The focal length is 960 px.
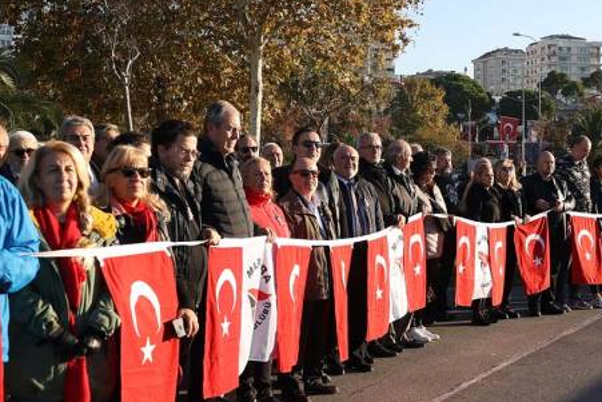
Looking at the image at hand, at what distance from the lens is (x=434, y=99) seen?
7344cm

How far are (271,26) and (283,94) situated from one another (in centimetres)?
2332

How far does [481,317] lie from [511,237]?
114 centimetres

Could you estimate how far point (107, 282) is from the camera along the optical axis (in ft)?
16.1

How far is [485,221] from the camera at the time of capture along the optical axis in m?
11.6

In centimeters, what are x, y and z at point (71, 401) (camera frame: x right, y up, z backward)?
(-112, -98, -474)

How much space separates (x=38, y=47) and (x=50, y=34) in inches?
22.6

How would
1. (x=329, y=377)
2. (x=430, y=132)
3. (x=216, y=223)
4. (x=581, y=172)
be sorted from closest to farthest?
(x=216, y=223) < (x=329, y=377) < (x=581, y=172) < (x=430, y=132)

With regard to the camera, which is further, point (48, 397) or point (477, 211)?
point (477, 211)

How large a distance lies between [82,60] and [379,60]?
11.2m

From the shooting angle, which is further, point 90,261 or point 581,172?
point 581,172

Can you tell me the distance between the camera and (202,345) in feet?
20.6

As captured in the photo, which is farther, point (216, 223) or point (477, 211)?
point (477, 211)

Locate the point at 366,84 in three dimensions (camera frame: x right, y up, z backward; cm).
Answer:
(308, 542, -4490)

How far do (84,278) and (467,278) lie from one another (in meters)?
6.83

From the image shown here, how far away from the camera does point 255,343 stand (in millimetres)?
6903

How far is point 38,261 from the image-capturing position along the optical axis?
4.50 metres

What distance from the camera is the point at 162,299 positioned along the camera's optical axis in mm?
5395

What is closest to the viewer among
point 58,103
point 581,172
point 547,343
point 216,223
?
point 216,223

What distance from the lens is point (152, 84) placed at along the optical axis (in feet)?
85.5

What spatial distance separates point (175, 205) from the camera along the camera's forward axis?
601cm

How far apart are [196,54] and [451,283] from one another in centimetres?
1349

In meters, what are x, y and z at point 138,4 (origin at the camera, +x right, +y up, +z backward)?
(-3.83, 4.64, -23.04)
